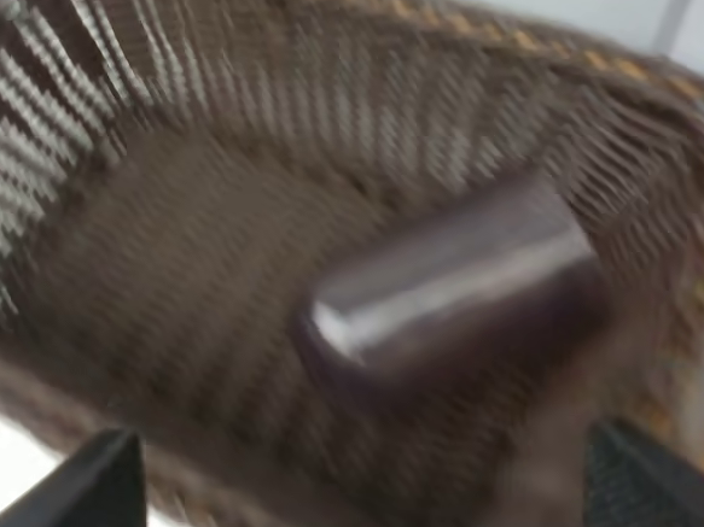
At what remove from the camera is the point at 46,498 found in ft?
0.304

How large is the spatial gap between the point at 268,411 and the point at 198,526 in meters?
0.102

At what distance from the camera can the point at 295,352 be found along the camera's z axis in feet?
1.016

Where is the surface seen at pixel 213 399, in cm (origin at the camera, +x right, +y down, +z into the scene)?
(-5.9, 5.8, 30.9)

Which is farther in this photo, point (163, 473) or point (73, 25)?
point (73, 25)

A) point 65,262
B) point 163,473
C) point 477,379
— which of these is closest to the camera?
point 163,473

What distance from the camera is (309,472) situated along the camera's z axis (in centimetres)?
29.1

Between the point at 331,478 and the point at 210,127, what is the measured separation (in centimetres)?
18.5

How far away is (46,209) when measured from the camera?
0.355 metres

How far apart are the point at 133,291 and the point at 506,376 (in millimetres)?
171

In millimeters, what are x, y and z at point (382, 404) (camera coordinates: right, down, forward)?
(12, 57, 292)

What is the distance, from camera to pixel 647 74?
236 mm

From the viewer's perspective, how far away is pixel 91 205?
1.175ft

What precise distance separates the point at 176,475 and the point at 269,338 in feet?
0.380

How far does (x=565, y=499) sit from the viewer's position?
0.245 meters

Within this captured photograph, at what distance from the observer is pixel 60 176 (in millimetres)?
357

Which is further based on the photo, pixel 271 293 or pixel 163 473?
pixel 271 293

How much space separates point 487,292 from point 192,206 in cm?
15.3

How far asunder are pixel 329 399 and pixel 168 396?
70 millimetres

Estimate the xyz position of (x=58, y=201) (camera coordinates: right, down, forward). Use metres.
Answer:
(-0.144, -0.030, 0.359)

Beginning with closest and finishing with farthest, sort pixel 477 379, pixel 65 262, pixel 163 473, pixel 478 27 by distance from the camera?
pixel 163 473 → pixel 478 27 → pixel 477 379 → pixel 65 262

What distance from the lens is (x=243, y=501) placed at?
8.07 inches

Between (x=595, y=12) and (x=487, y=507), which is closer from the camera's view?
(x=487, y=507)
